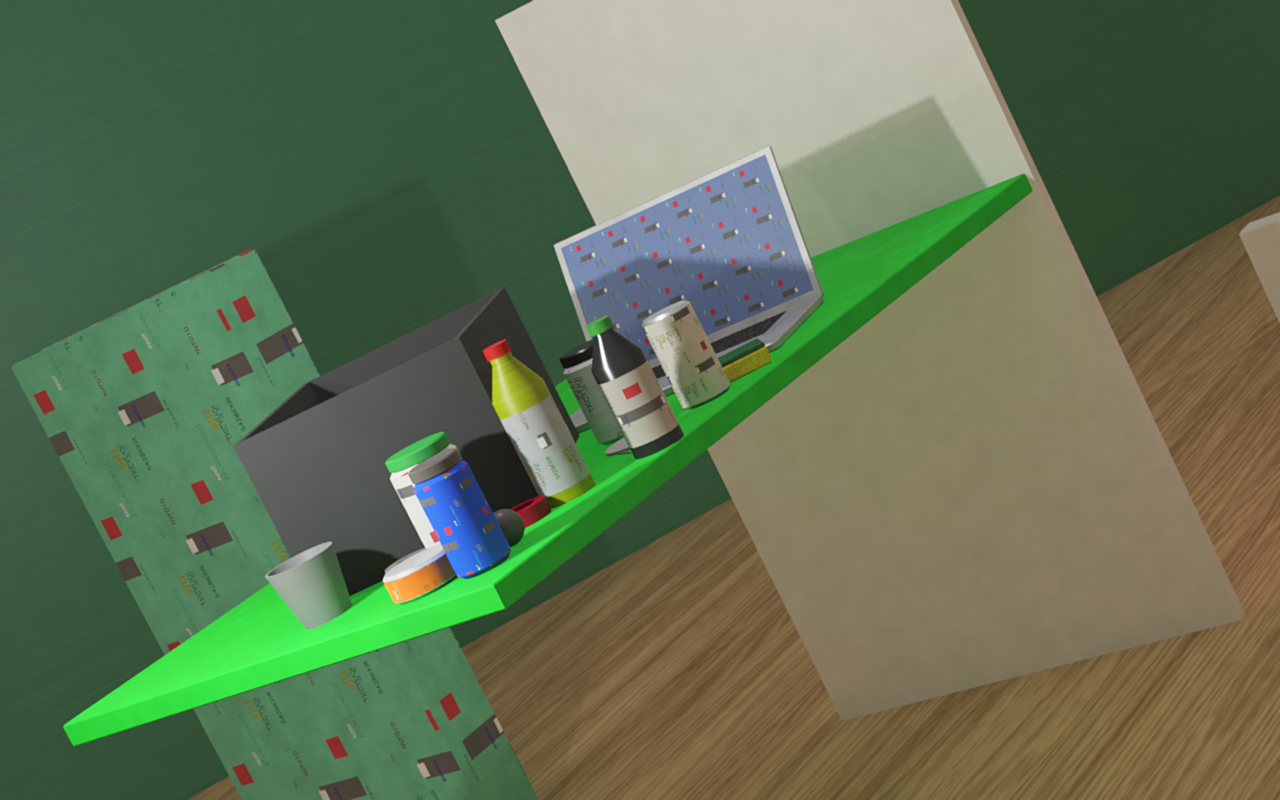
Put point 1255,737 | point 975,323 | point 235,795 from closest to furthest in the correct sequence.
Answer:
point 1255,737 → point 975,323 → point 235,795

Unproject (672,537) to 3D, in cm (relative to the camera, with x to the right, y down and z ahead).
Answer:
(8.2, 34.6, 649.1)

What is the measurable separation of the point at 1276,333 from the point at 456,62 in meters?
2.139

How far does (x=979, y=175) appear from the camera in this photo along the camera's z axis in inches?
150.82

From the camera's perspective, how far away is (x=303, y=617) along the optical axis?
294.7 cm

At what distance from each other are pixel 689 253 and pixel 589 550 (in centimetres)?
298.7

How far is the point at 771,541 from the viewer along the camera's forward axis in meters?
4.288

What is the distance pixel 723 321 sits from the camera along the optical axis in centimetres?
356.5

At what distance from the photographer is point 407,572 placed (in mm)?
2798

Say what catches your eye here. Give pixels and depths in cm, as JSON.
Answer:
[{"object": "jar", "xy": [459, 514], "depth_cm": 275.4}, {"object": "bottle", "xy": [632, 391], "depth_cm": 297.0}]

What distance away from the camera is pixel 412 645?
4451 mm

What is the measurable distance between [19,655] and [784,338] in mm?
3354

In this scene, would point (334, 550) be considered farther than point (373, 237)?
No

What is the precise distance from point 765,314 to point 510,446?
655mm

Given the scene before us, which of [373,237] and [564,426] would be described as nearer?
[564,426]

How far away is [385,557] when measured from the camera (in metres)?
3.031

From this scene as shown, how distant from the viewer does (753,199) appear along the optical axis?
3545 mm

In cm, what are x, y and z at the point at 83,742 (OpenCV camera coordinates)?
(-67.6, 41.6, 313.1)
